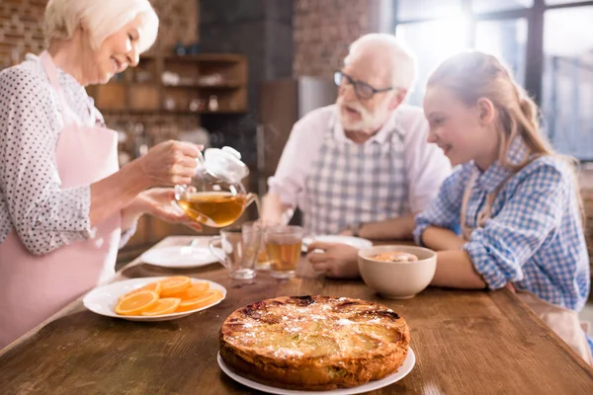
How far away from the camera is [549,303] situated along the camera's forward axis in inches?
59.2

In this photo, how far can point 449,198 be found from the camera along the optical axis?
1879 mm

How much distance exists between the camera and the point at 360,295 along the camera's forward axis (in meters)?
1.32

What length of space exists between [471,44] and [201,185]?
458 centimetres

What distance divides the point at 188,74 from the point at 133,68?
58 cm

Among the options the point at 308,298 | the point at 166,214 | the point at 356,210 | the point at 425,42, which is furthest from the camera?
the point at 425,42

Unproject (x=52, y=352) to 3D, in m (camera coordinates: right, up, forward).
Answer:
(-0.41, -0.26, 0.97)

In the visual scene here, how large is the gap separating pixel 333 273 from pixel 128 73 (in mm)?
5162

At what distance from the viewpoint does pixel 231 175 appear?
4.71ft

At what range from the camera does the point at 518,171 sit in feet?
4.93

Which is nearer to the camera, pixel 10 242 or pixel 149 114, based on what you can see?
pixel 10 242

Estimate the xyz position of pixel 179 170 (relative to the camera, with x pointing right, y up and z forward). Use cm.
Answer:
(-27, 6, 131)

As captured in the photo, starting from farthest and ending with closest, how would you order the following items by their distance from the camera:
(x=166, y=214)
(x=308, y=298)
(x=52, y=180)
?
(x=166, y=214) > (x=52, y=180) > (x=308, y=298)

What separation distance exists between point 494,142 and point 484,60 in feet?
0.76

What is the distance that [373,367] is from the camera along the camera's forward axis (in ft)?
2.68

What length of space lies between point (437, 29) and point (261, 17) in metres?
1.79

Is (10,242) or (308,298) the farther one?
(10,242)

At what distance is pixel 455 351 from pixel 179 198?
79cm

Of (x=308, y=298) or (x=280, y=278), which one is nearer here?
(x=308, y=298)

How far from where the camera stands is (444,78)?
163cm

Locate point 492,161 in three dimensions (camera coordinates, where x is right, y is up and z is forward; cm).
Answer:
(56, 10, 163)

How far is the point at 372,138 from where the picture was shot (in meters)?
2.46

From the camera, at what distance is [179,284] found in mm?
1218
